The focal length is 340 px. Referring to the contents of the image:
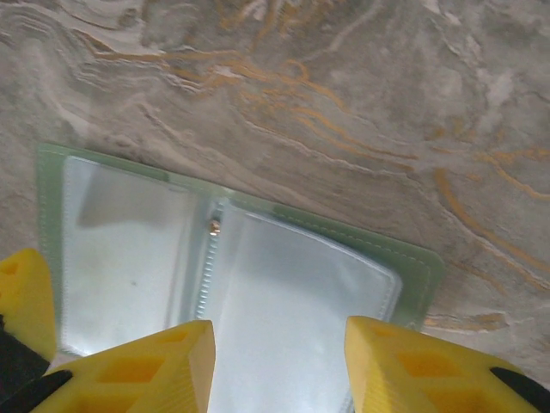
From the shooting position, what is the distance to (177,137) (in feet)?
0.422

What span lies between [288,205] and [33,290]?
3.79 inches

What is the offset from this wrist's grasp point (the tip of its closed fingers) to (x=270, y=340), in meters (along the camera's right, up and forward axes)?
(-0.003, -0.017, 0.039)

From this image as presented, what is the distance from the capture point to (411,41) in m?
0.098

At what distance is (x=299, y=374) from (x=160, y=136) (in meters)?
0.108

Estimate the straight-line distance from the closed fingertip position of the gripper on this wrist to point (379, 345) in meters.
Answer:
0.030

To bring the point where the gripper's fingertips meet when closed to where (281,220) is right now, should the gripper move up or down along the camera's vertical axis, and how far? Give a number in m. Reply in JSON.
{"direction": "up", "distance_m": 0.030}

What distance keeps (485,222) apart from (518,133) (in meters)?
0.027

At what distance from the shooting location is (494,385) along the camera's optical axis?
0.189ft

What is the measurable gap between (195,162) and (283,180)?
36 mm

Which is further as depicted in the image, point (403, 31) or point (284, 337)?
point (284, 337)

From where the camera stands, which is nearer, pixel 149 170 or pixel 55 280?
pixel 149 170

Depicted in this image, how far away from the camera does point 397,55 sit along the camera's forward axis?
0.326 ft

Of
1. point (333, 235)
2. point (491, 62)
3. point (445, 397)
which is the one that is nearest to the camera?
point (445, 397)

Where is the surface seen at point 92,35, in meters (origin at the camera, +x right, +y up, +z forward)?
(-0.073, 0.068, 0.133)

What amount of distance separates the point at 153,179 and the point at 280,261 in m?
0.061

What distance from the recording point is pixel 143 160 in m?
0.136

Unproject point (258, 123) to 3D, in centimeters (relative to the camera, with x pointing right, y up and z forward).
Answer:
(-0.6, 2.9, 11.7)

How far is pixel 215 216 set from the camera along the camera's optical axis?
0.426 ft

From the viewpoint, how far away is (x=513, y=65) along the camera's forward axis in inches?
3.58

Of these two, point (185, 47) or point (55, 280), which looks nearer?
point (185, 47)

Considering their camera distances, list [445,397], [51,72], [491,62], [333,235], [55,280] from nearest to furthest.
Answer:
[445,397], [491,62], [333,235], [51,72], [55,280]

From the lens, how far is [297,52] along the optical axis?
10.9 centimetres

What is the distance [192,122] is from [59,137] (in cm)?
6.9

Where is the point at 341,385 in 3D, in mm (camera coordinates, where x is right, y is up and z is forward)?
(25, -67, 126)

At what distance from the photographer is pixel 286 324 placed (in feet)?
0.421

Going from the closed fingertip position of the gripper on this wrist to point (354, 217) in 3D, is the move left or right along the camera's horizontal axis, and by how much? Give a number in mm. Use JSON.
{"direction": "right", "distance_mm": 25}
